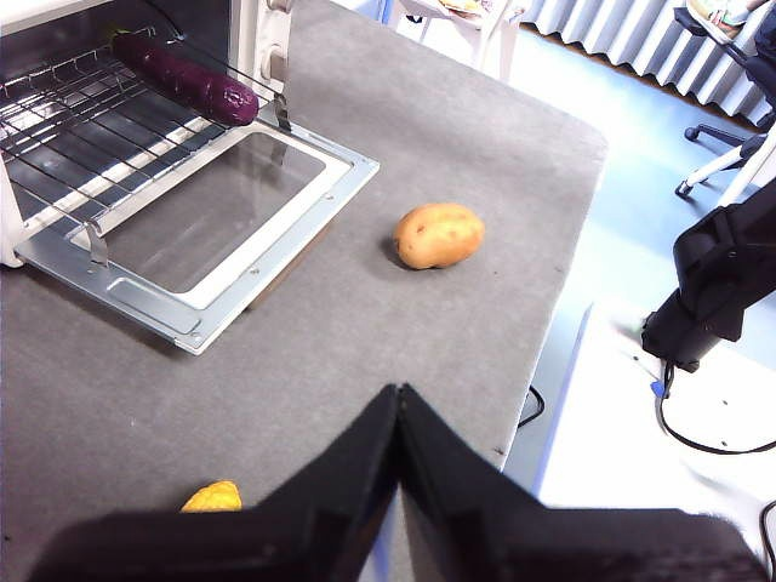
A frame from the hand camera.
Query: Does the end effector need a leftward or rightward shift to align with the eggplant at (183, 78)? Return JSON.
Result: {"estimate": "left"}
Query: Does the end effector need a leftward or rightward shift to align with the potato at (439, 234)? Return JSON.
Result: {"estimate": "right"}
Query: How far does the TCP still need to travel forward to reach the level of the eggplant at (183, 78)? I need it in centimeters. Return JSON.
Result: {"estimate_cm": 39.5}
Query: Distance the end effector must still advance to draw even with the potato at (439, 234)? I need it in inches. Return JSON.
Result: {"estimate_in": 15.8}
